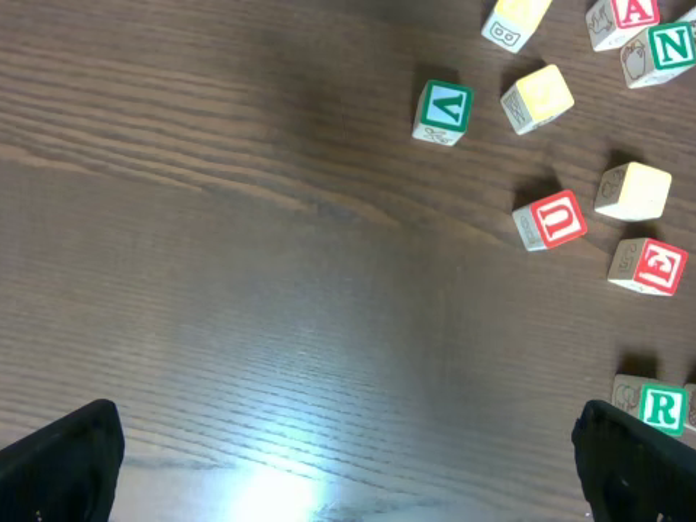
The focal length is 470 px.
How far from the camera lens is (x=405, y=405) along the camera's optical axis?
0.322m

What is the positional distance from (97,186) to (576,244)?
0.334 meters

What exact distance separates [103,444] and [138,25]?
32.4 centimetres

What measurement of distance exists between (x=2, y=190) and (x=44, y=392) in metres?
0.141

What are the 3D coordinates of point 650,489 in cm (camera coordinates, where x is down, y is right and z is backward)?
(3.3, 4.4, -6.8)

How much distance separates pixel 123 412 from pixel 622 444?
31.8cm

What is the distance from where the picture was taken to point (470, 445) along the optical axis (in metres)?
0.322

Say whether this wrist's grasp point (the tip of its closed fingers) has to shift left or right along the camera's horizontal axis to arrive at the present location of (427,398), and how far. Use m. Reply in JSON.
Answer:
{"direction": "right", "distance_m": 0.056}

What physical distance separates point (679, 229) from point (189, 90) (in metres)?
0.358

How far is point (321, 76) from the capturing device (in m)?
0.328

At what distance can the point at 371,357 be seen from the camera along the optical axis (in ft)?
1.057

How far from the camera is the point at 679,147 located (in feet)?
1.097

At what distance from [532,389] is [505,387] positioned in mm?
19

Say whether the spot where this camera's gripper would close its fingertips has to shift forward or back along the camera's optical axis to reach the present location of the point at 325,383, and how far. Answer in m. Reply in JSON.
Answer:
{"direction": "forward", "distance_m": 0.226}

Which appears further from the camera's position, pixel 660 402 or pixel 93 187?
pixel 93 187

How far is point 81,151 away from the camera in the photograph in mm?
321

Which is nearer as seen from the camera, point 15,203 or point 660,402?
point 660,402

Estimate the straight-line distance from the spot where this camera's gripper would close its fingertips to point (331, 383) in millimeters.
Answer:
231

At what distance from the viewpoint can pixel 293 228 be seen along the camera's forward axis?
0.323 m

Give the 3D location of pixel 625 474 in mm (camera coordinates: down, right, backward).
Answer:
(34, 44, -74)

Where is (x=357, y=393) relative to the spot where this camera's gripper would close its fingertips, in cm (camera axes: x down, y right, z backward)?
(5.6, 0.8, -22.6)

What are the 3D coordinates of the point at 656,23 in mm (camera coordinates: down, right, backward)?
(-155, 201, -306)

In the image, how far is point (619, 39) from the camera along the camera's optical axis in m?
0.320

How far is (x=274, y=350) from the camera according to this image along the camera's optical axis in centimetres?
32.0
